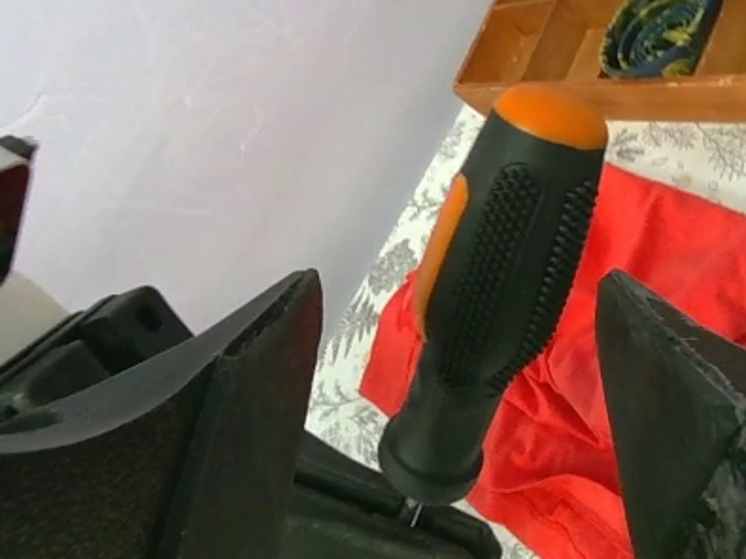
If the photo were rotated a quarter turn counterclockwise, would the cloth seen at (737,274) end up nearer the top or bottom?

top

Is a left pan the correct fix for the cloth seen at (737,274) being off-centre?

no

